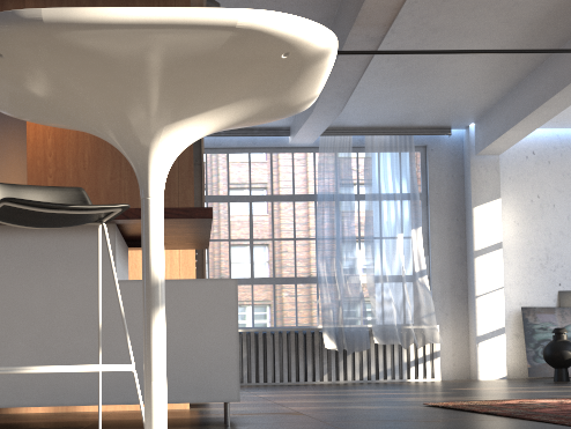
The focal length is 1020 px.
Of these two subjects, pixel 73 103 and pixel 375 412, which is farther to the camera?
pixel 375 412

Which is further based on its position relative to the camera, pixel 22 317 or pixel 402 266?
pixel 402 266

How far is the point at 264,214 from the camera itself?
16152 mm

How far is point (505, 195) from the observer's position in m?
16.6

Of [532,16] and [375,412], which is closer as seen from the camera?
[375,412]

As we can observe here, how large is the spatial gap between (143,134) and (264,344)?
530 inches

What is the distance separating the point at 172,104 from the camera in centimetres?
222

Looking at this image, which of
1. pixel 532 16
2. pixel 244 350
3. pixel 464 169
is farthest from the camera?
pixel 464 169

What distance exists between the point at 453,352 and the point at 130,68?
14.6 m

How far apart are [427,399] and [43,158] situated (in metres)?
3.20

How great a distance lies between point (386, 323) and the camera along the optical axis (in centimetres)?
1521

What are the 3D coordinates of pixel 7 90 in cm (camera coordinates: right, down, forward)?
(-61, -27, 227)

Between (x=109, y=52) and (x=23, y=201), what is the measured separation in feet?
2.55

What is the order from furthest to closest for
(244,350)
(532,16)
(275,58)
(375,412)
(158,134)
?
1. (244,350)
2. (532,16)
3. (375,412)
4. (158,134)
5. (275,58)

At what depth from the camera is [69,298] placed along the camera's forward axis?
4483 millimetres

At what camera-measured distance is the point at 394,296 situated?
51.4ft

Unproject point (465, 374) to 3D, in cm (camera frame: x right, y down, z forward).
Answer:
(284, 252, 1609)

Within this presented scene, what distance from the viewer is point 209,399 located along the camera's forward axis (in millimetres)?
4469

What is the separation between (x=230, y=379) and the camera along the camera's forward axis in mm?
4489

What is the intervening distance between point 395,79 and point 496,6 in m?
2.73

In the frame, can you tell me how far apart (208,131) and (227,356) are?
2271 millimetres

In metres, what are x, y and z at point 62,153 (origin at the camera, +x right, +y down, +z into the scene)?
(-1.45, -0.39, 6.69)

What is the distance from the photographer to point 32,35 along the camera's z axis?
200 centimetres
